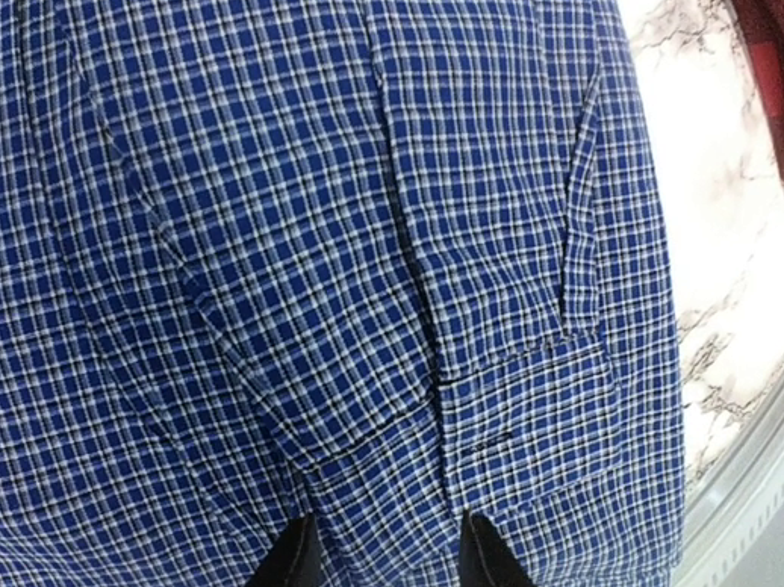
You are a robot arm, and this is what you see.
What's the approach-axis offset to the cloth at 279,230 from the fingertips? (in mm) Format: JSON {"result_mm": 54}
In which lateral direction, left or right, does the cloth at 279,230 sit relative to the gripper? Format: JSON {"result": "left"}
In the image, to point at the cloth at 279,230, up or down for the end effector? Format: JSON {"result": "up"}
